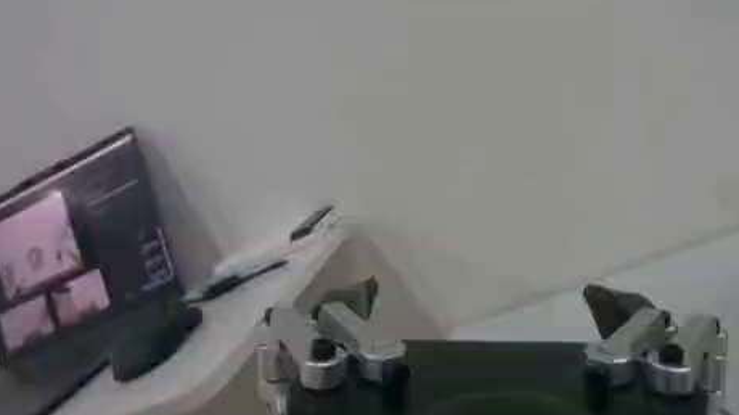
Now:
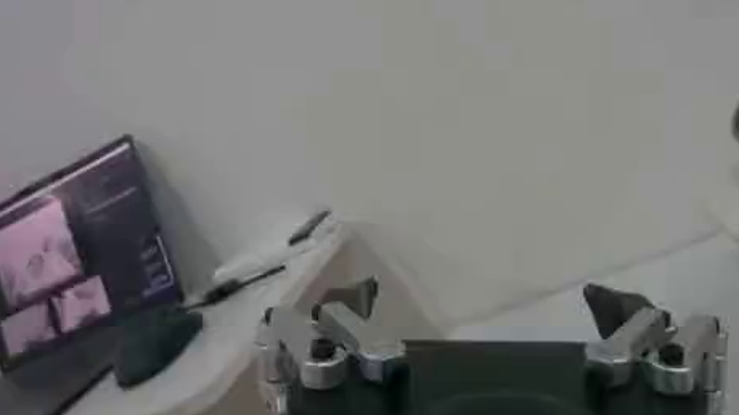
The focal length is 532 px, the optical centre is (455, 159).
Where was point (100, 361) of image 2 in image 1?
[97, 355]
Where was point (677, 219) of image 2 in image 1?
[685, 217]
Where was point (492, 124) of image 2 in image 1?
[498, 119]
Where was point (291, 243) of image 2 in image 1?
[293, 238]
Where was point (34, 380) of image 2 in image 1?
[32, 374]
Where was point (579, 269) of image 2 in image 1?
[584, 268]
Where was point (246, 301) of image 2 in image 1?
[246, 296]
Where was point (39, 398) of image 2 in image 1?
[35, 391]
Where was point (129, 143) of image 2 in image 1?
[131, 135]
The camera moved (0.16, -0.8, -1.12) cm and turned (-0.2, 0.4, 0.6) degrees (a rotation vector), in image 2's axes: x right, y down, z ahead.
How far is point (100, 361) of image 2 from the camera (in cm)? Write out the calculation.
In image 1: (97, 355)
Lens distortion: small
Without the rotation = (97, 355) rotated by (0.2, -0.4, -0.6) degrees = (94, 358)
Disparity in x = 94 − 100 = -6 px, too small to triangulate
Depth ≈ 64.1 cm
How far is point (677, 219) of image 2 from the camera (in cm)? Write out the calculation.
In image 1: (685, 217)
Lens distortion: small
Without the rotation = (685, 217) rotated by (0.2, -0.4, -0.6) degrees = (681, 213)
Disparity in y = 213 − 219 = -6 px, too small to triangulate
Depth ≈ 66.9 cm
